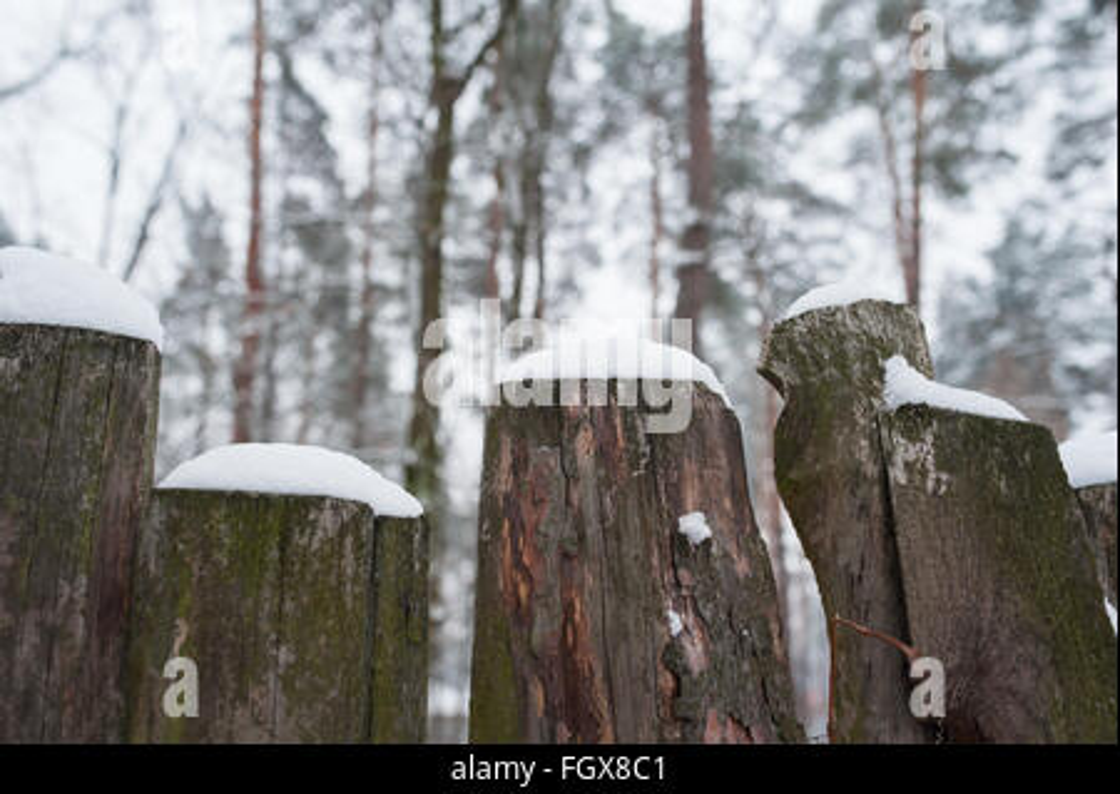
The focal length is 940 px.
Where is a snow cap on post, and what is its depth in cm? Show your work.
Location: (292, 476)
Endpoints: (175, 469), (421, 506)
Size in the image = √((421 - 175)² + (506 - 469)²) = 249 px
Physical size ≈ 15.0 cm
Distance = focal length × physical size / size in the image = 940 × 15.0 / 249 = 56.6 cm
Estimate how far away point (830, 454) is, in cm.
56.6
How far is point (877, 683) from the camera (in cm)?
53.9
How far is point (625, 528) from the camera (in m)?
0.566
